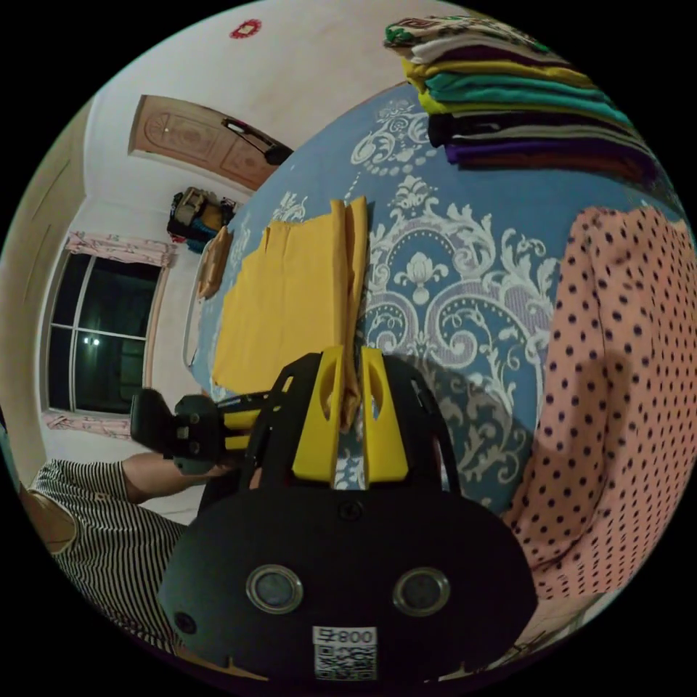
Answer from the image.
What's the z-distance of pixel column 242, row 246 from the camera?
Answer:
about 88.7 cm
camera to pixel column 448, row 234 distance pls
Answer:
about 24.2 cm
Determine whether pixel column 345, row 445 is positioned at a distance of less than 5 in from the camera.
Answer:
no
